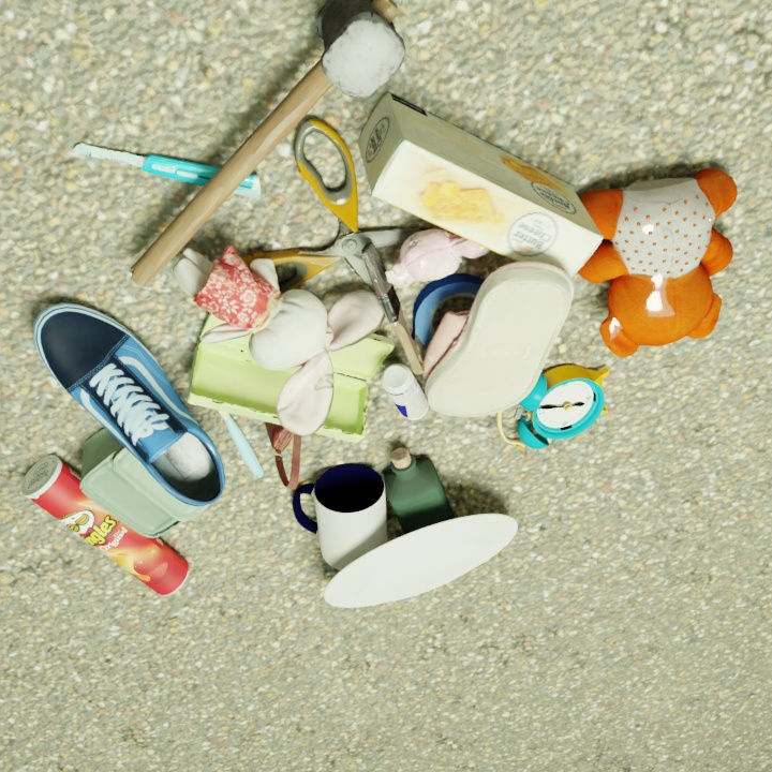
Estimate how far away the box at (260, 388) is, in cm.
99.0
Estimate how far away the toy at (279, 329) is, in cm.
90.0
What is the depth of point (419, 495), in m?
1.088
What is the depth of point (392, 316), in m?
0.939
